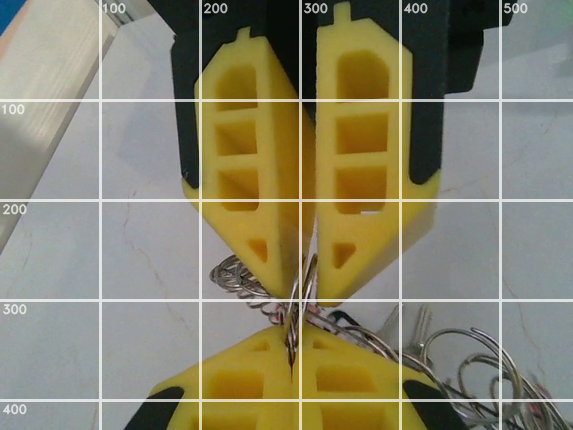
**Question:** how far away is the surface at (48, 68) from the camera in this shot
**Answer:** Approximately 60.7 cm

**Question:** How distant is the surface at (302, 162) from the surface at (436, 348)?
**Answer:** Approximately 19.5 cm

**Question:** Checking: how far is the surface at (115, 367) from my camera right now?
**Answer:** Approximately 33.2 cm

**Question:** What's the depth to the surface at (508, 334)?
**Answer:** Approximately 22.4 cm

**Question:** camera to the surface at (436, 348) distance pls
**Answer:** Approximately 23.6 cm

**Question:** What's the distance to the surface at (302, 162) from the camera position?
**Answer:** Approximately 10.4 cm

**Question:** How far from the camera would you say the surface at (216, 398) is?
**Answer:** Approximately 6.5 cm

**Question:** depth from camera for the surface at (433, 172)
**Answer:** Approximately 6.9 cm

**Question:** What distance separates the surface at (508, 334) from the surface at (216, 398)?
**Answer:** Approximately 22.6 cm

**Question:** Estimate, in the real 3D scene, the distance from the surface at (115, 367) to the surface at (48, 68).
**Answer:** Approximately 54.7 cm

